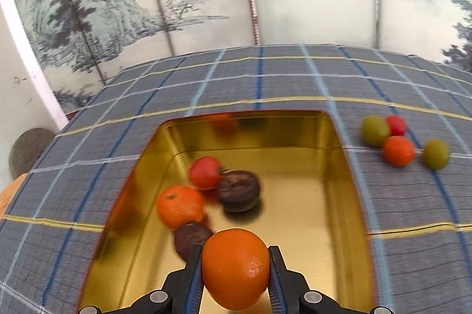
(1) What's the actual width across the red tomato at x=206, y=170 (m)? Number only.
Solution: 0.03
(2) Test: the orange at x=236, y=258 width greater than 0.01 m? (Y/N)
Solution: Y.
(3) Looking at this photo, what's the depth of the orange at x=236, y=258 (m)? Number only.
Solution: 0.09
